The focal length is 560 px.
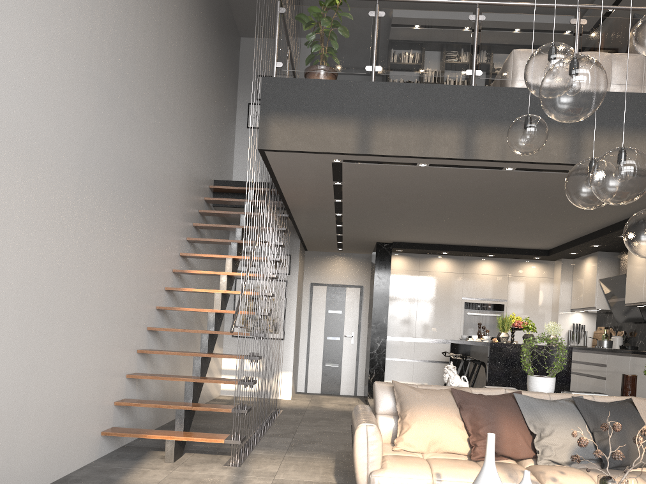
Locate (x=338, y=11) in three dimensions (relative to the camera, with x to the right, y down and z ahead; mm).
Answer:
(126, -1904, 5058)

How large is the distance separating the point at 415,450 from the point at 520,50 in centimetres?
341

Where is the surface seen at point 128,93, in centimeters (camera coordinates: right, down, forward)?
(-168, -127, 512)

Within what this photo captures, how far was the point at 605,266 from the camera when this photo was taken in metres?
8.10

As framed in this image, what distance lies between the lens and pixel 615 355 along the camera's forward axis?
6.84m

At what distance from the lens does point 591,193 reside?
2.63 metres

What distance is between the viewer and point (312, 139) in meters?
4.81

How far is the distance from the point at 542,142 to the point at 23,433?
3411 mm

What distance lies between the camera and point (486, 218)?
22.6 ft

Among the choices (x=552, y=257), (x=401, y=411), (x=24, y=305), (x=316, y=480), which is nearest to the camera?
(x=24, y=305)

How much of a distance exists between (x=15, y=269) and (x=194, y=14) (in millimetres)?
4731

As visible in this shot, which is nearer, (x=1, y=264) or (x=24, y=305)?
(x=1, y=264)

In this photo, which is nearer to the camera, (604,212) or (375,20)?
(375,20)

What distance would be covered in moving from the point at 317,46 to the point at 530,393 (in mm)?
3311

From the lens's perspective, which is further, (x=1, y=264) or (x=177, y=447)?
(x=177, y=447)

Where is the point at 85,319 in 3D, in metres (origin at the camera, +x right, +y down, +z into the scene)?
(-1.82, 0.59, 4.25)

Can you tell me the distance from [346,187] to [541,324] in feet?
16.6

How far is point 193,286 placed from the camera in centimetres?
725

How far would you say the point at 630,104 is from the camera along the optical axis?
4763 millimetres

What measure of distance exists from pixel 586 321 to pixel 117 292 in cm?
724

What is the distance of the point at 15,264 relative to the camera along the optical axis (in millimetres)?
3355

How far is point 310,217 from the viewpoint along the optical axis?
7.44 metres

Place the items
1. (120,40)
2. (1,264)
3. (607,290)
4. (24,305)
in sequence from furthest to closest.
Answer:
(607,290)
(120,40)
(24,305)
(1,264)
